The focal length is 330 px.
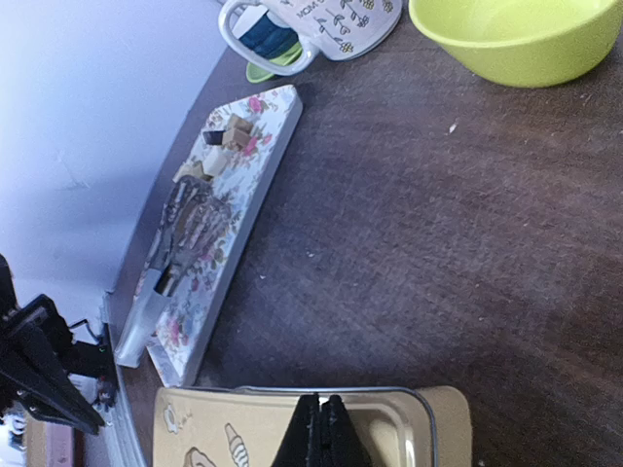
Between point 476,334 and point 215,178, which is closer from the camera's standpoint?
point 476,334

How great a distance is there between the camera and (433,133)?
6.66 inches

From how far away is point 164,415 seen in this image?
175mm

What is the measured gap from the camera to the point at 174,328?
1.007ft

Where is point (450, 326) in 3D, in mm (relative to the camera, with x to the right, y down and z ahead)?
(57, 40, 129)

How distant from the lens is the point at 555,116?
12.0cm

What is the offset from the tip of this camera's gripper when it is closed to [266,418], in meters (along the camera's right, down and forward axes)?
(-0.021, 0.018, 0.020)

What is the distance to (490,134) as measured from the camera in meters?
0.144

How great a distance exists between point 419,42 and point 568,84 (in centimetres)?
11.7

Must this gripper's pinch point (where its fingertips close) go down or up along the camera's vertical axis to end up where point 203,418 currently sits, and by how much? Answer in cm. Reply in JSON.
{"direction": "down", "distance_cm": 4.0}

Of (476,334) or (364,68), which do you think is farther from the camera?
(364,68)

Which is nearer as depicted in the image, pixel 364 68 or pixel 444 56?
pixel 444 56

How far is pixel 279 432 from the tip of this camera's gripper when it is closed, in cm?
2.7

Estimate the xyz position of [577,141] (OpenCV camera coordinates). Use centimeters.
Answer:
(11.4, -3.9, 10.9)

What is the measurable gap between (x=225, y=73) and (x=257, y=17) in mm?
278

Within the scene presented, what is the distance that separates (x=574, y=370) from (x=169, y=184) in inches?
21.91

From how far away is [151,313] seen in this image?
0.993ft

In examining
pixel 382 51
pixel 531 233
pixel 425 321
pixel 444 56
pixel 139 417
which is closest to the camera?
pixel 531 233

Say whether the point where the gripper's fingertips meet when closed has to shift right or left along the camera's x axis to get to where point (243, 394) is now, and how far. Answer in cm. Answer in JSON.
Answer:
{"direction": "left", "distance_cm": 3.3}

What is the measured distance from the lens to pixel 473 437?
10.2cm

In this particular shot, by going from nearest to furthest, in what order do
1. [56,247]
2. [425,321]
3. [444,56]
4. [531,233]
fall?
[531,233] → [425,321] → [444,56] → [56,247]

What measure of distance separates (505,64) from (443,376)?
0.428 ft

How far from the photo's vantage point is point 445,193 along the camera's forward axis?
15.2 centimetres

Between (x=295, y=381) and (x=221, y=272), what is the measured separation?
0.110 metres

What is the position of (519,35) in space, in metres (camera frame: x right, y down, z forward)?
(0.111, -0.107, 0.134)

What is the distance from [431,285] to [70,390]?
0.221m

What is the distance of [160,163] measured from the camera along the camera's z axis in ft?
2.128
